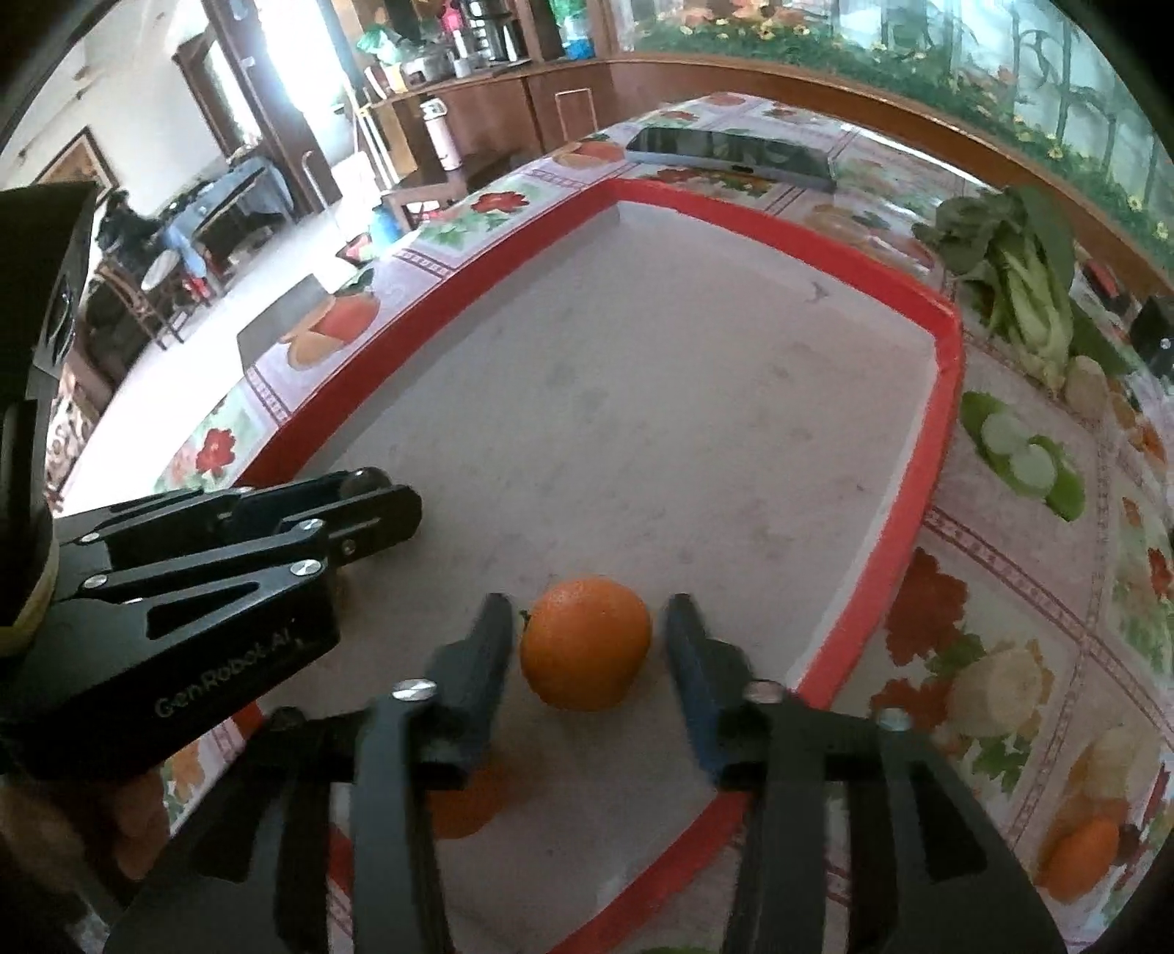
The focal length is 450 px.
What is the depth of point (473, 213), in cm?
25.7
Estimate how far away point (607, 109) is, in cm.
95.3
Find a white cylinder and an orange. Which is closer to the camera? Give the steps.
White cylinder: at (442, 137), depth ≈ 95.8 cm
Orange: at (588, 630), depth ≈ 9.4 cm
Depths: 9.4 < 95.8
Answer: orange
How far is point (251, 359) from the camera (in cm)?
74.6
